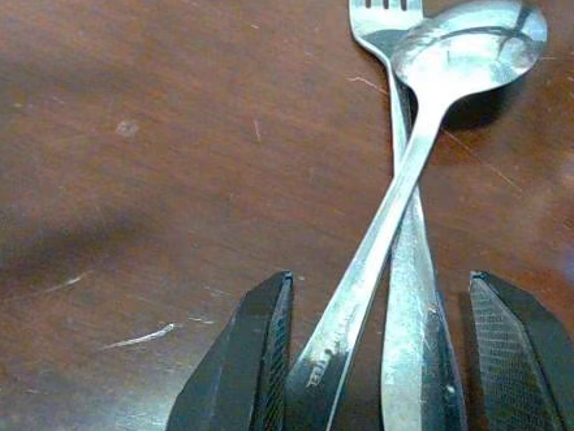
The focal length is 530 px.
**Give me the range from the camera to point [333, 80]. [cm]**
It's about 14.3cm away.

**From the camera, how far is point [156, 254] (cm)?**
12.1cm, roughly.

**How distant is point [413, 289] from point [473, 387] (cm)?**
~3.0cm

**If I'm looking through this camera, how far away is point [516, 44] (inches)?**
About 5.1in.

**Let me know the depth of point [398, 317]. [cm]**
The camera is 11.1cm from point [398, 317].

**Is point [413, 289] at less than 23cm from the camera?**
Yes.

